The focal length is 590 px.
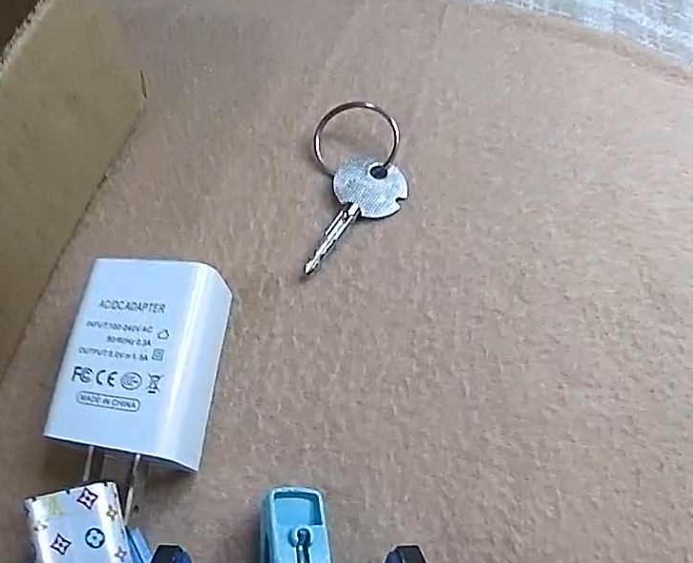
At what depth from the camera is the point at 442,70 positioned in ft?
0.63

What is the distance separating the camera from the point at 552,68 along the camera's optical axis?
19.1 cm

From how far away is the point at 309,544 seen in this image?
0.11 meters

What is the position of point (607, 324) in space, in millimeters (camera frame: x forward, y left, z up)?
(146, -70, -9)

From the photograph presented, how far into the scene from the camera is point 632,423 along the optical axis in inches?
5.27

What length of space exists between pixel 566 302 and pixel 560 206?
0.03 metres

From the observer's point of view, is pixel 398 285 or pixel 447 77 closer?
pixel 398 285

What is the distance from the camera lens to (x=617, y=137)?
0.577ft

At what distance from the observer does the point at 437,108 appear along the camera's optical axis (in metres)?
0.18

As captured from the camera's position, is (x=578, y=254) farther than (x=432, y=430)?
Yes

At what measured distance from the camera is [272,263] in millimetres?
159

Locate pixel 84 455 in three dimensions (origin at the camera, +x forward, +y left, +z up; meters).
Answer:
(0.137, 0.068, -0.043)

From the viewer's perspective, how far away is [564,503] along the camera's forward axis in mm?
126

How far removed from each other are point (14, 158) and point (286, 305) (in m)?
0.08

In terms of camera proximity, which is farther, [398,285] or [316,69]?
[316,69]

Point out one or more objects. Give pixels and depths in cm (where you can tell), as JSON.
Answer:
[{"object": "tan felt-covered table", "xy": [663, 369], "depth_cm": 14.0}, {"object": "white AC adapter plug", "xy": [141, 364], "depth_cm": 12.4}, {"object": "ring", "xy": [317, 133]}]

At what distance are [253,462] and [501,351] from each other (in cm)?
6.8

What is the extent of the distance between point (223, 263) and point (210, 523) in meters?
0.07
